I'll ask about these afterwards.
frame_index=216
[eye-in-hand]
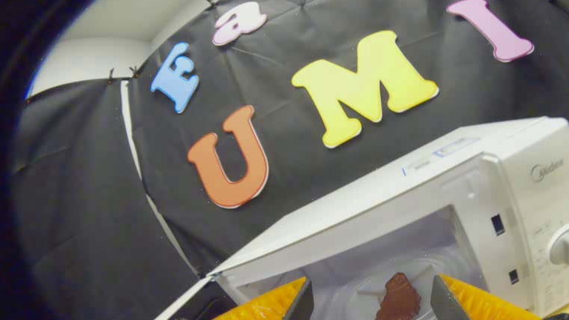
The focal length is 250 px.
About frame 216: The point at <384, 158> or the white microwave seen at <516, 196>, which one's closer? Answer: The white microwave seen at <516, 196>.
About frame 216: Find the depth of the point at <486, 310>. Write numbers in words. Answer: Six centimetres.
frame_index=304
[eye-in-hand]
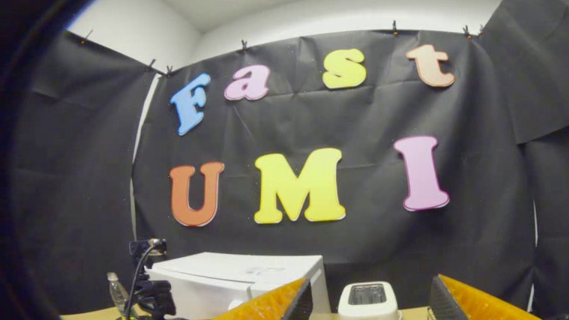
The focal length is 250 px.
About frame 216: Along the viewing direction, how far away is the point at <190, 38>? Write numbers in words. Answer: Ninety centimetres.
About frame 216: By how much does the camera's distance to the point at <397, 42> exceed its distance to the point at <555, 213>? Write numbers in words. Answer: Forty-nine centimetres.
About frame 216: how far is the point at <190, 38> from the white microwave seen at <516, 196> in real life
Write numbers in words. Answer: One hundred twenty-one centimetres.
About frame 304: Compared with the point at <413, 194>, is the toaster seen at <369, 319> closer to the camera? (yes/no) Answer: Yes.
